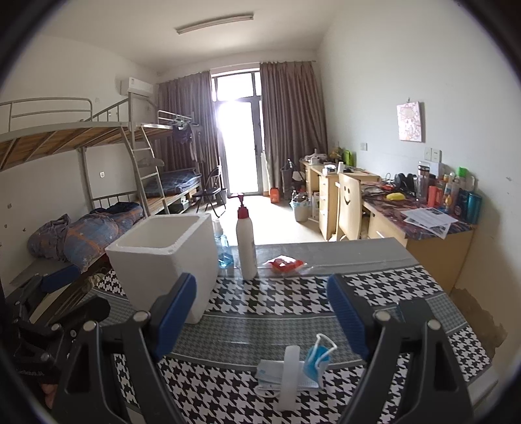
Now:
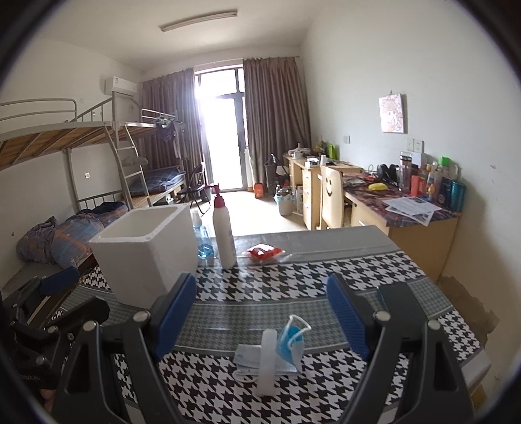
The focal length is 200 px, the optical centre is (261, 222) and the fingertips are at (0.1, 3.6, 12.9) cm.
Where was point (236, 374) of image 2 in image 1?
[258, 389]
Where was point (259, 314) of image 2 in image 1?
[281, 329]
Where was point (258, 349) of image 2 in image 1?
[281, 365]
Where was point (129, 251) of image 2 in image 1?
[149, 262]
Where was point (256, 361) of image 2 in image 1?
[278, 377]
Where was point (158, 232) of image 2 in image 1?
[181, 244]
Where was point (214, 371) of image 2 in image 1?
[235, 385]
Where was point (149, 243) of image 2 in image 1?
[172, 256]
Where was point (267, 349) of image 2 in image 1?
[290, 365]
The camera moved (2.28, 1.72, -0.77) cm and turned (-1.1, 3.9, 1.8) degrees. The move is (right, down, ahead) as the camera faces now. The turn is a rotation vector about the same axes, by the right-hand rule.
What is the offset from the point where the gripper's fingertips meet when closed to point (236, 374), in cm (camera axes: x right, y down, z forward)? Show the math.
Match in image 1: (258, 389)
Lens distortion: too large to triangulate
Depth by eye ≈ 21.8 cm
Right of the camera ≈ -3.4 cm
Down from the camera ≈ 21.2 cm
From the fingertips = (right, down, depth) - fingertips = (-3.4, 21.2, 21.8) - (0.1, 3.6, 12.9) = (-3.5, 17.6, 8.9) cm
If I closed now, would that point be between the fingertips? no
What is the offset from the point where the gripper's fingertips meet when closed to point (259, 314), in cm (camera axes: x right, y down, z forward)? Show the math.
Match in image 1: (281, 329)
Lens distortion: too large to triangulate
Depth by eye ≈ 32.8 cm
Right of the camera ≈ -0.4 cm
Down from the camera ≈ 16.4 cm
From the fingertips = (right, down, depth) - fingertips = (-0.4, 16.4, 32.8) - (0.1, 3.6, 12.9) = (-0.5, 12.8, 19.9) cm
If I closed now, would that point be between the fingertips? no
